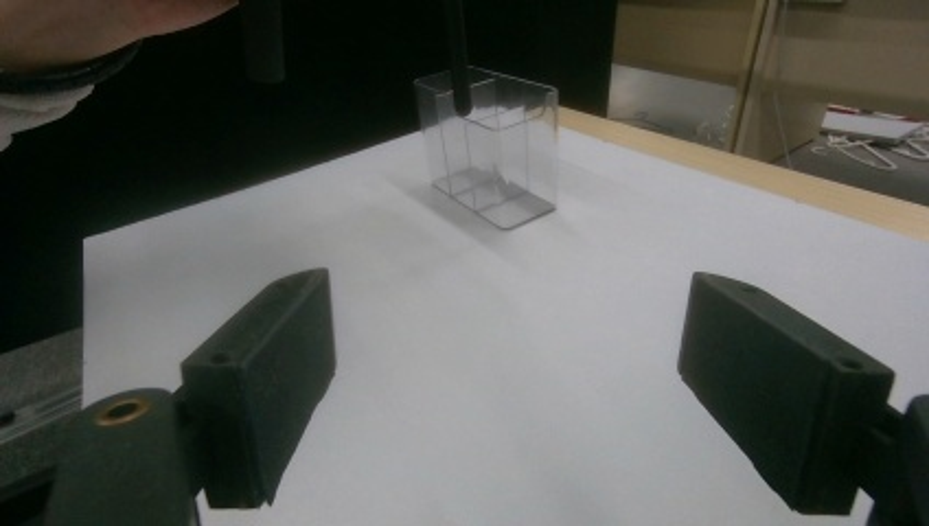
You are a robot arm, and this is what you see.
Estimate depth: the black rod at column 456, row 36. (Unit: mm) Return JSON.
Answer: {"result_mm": 295}
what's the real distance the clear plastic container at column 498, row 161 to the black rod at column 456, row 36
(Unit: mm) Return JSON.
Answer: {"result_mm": 93}
